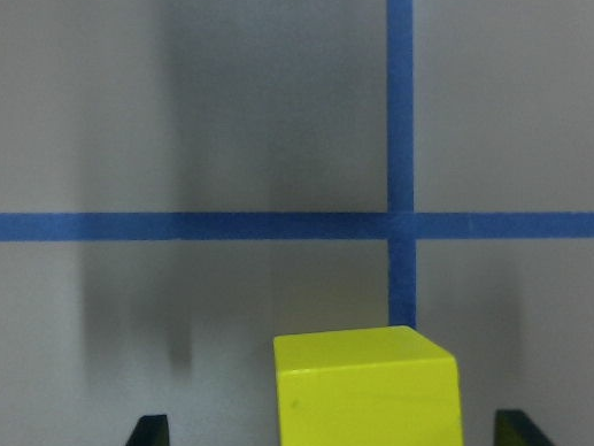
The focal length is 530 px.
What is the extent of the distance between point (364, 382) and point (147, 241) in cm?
9.0

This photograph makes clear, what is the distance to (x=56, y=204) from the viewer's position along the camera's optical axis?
7.23 inches

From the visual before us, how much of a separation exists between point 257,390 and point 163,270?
2.13 inches

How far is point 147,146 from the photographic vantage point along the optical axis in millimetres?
187

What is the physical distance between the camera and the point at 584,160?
199mm

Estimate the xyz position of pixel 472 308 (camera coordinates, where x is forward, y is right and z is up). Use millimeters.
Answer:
(195, 64, -31)

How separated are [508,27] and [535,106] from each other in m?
0.03

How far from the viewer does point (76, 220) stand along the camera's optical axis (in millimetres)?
184

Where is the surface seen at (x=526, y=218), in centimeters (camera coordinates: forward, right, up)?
(19.7, 8.4, 0.1)

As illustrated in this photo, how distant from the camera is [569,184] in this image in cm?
19.9

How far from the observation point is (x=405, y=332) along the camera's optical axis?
17.9cm

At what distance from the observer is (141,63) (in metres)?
0.19

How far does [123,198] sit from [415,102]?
0.11 meters

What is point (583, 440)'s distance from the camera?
7.76 inches

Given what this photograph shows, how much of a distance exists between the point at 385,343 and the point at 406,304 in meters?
0.03

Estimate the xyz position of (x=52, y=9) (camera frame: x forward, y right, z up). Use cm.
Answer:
(18.5, -8.5, 7.4)

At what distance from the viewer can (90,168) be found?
0.18 m

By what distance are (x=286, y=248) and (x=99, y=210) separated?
6.7 cm
